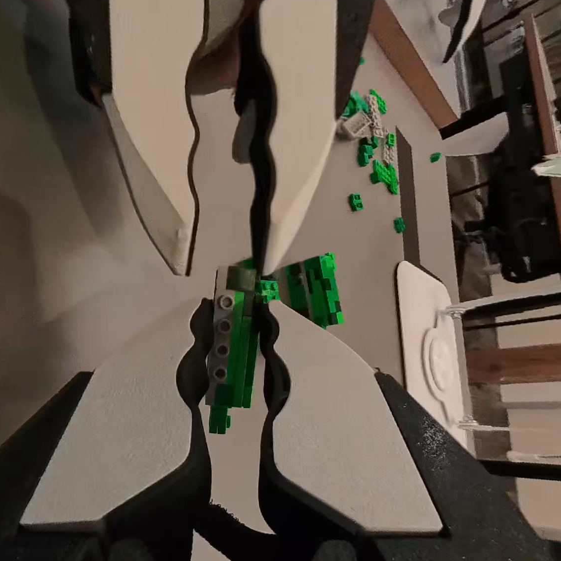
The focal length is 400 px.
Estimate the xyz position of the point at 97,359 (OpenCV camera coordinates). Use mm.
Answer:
(-85, 37, 171)

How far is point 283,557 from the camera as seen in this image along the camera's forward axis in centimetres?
19.5

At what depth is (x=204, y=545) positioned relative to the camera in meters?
0.19

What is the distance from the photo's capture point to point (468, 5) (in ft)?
2.15

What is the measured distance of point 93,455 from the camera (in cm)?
6.6

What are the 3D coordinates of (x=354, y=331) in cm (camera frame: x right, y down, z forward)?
(6.2, 4.9, 36.2)

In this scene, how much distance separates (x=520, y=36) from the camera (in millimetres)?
4709

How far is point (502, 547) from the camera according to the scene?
0.195ft

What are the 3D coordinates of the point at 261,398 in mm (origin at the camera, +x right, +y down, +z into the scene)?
(-14, 78, 248)

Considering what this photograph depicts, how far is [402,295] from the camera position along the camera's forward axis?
0.45 meters

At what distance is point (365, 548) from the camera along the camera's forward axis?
5.8 centimetres

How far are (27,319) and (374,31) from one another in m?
0.55

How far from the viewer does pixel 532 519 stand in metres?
3.12
